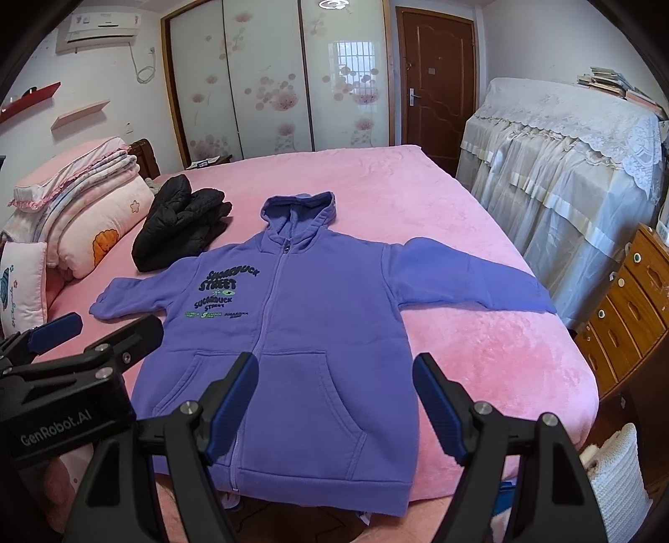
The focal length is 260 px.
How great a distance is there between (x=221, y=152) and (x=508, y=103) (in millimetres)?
2467

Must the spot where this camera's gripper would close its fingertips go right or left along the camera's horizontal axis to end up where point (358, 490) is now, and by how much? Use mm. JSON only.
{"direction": "right", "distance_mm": 27}

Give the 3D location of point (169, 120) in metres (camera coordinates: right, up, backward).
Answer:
(-1.593, 1.610, -1.674)

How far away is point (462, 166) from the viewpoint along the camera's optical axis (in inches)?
65.56

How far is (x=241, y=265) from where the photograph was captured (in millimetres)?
558

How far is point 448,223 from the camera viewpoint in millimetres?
650

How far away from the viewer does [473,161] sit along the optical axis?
4.823 ft

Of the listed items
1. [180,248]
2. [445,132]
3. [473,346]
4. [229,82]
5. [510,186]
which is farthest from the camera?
[445,132]

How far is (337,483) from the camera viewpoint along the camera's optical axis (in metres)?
0.242

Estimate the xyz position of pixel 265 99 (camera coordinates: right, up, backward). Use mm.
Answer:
(-606, 1644, -1734)

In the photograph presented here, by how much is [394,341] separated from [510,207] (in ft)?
3.977

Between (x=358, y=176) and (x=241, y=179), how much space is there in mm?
600

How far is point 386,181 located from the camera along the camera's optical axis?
3.037 ft

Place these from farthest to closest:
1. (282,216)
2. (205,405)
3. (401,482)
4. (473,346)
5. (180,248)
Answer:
(282,216), (180,248), (473,346), (401,482), (205,405)

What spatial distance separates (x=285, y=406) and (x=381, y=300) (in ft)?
0.800

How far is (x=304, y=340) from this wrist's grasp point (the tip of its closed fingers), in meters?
0.279

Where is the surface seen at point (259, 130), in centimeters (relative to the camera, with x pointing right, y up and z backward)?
(-68.4, 142.8, -194.0)

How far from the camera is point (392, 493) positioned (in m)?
0.227

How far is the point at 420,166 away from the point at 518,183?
544 mm

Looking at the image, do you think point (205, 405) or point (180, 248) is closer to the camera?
point (205, 405)

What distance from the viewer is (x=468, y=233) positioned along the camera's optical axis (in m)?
0.607

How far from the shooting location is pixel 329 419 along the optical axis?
305 mm

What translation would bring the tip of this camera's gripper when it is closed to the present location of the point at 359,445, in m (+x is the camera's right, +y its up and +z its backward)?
(0.030, -0.163, -0.147)

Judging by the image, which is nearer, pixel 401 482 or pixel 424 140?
pixel 401 482

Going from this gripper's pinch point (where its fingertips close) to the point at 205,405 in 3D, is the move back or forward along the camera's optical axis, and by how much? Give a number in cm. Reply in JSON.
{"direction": "back", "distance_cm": 5.2}

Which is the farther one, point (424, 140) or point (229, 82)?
point (424, 140)

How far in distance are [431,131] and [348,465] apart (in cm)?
305.0
